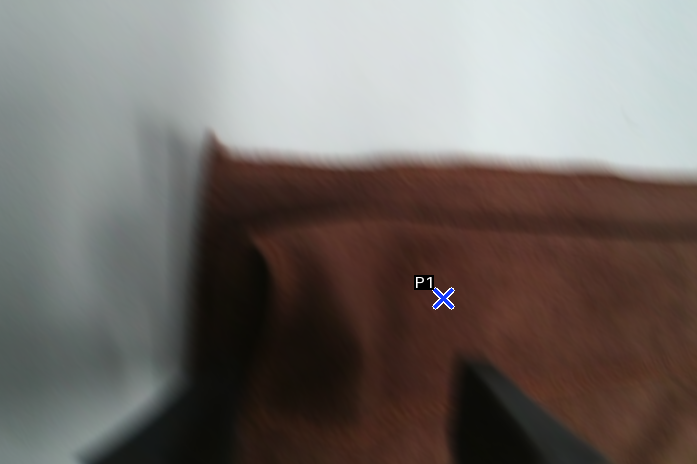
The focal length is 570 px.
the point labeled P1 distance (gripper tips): 63 millimetres
